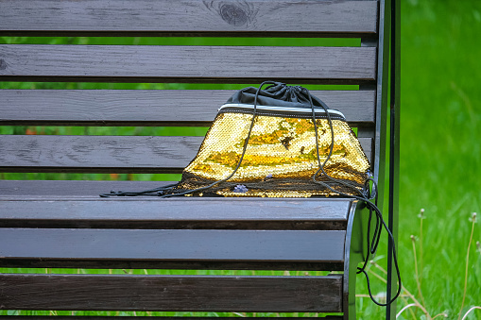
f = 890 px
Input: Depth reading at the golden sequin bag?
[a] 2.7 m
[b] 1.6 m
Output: [b]
